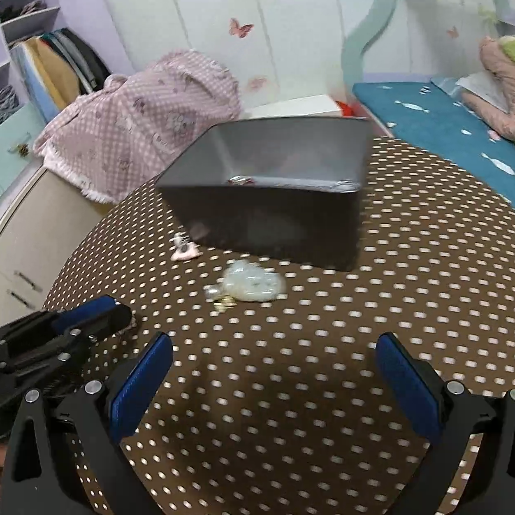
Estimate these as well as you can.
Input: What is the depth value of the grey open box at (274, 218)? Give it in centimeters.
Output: It's about 14.9 cm away.
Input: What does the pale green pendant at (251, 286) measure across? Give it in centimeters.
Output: Looks like 2.6 cm.
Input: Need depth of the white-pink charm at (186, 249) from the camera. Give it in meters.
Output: Somewhere near 0.206 m.
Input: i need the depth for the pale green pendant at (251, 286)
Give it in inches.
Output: It's about 6.7 in away.
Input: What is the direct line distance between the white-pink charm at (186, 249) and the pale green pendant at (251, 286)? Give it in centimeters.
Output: My estimate is 7.5 cm.
